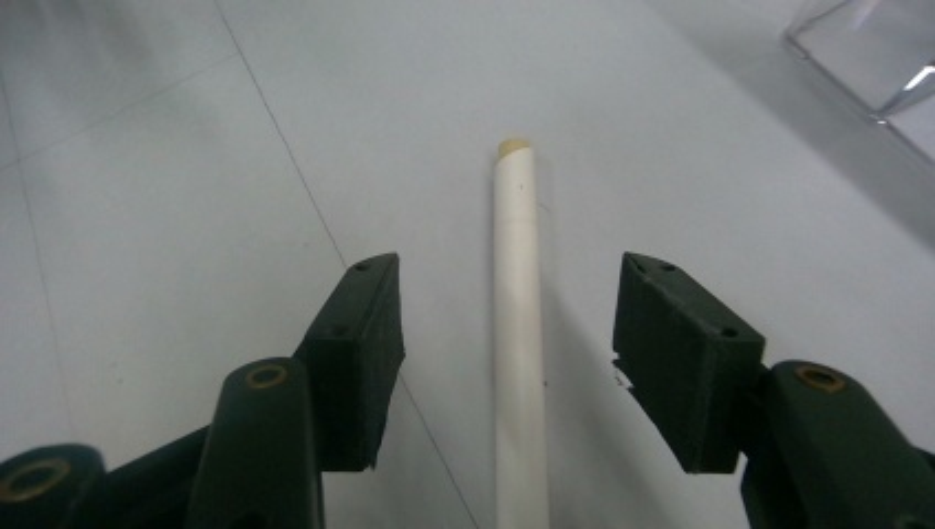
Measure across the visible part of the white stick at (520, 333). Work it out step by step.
Physical span ≈ 1.3 cm
Opposite edges: (492, 334), (541, 333)
Span in the image = √((541 − 492)² + (334 − 333)²) = 49 px
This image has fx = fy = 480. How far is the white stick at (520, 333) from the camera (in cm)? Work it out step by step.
Distance = focal length × physical span / span in the image = 480 × 1.3 / 49 = 12.7 cm
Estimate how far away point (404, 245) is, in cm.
15.1
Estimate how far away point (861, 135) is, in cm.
14.8
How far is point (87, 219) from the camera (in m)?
0.17
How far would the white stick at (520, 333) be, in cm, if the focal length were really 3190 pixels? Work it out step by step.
Distance = focal length × physical span / span in the image = 3190 × 1.3 / 49 = 84.6 cm
